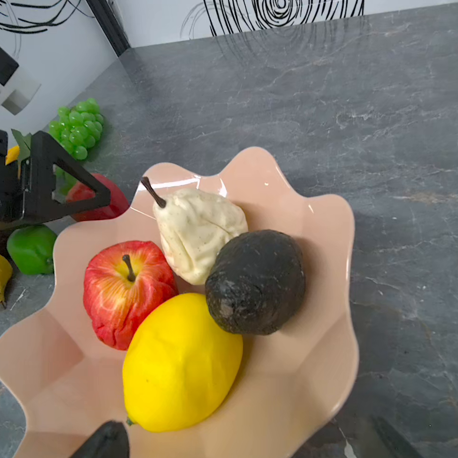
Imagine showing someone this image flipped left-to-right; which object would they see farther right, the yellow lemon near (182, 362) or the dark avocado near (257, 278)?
the yellow lemon
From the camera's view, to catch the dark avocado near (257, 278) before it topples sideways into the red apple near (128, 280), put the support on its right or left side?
left
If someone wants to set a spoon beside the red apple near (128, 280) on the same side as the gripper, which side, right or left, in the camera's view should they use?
right
